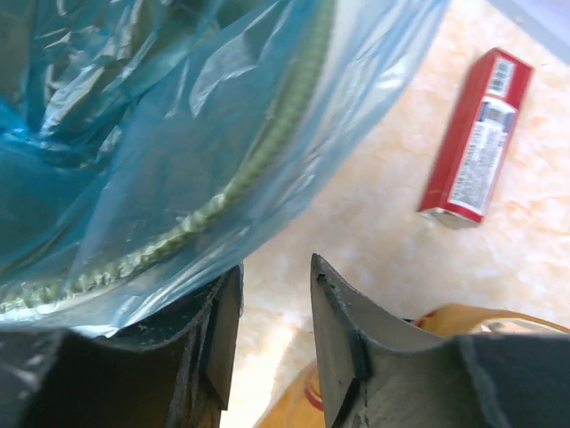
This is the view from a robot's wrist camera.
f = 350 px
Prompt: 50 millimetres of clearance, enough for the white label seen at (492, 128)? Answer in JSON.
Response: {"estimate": true}

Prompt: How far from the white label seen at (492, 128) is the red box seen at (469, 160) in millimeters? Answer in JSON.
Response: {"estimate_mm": 42}

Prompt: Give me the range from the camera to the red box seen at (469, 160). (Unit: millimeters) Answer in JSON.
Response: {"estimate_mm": 335}

